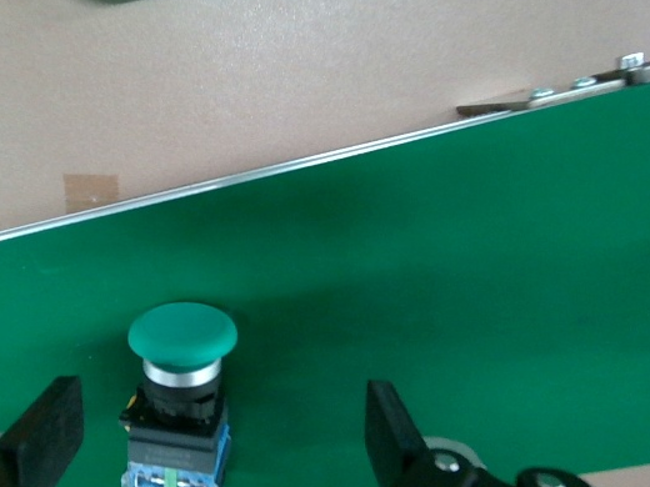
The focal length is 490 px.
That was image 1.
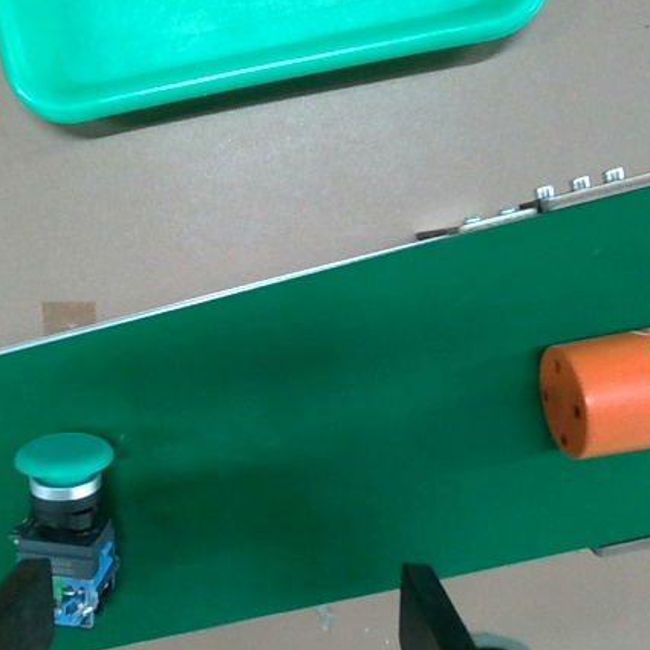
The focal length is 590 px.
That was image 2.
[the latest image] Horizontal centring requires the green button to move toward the right.
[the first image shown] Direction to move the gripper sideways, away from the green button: right.
